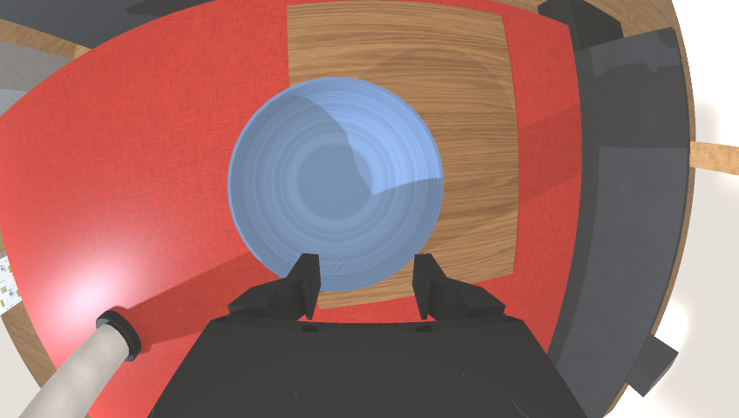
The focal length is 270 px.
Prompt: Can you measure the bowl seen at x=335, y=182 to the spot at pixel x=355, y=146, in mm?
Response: 42 mm.

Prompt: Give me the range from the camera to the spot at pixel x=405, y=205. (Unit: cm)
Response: 27.7 cm.

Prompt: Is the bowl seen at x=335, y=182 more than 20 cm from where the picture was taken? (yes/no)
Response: Yes.

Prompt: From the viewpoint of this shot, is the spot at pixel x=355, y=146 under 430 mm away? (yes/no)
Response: Yes.

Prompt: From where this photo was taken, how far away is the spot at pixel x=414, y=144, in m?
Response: 0.252 m.

